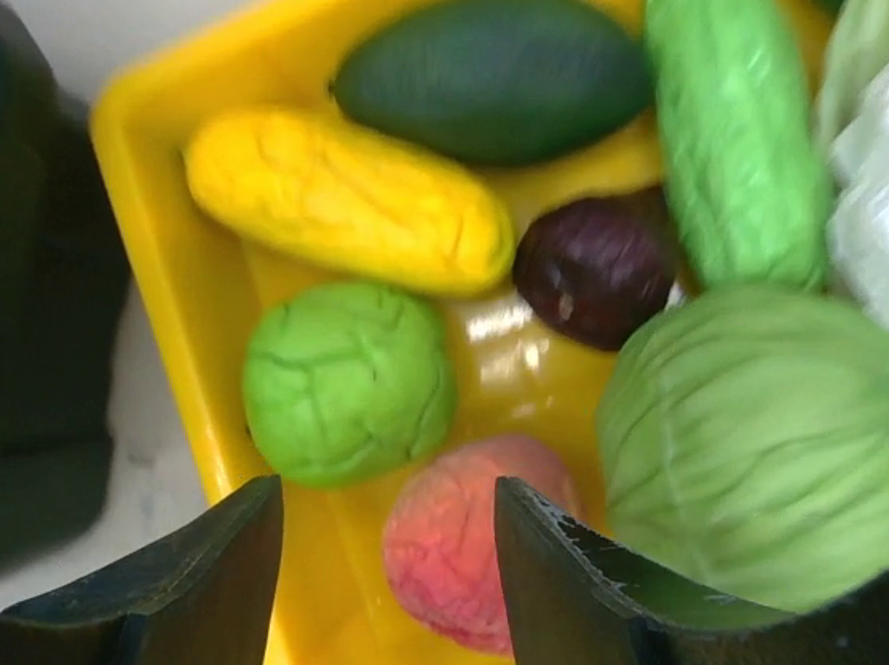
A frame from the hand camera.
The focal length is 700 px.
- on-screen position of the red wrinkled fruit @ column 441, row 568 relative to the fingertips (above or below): below
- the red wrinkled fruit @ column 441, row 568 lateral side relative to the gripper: right
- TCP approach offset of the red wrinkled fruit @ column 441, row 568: 13mm
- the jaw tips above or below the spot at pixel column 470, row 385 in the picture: below
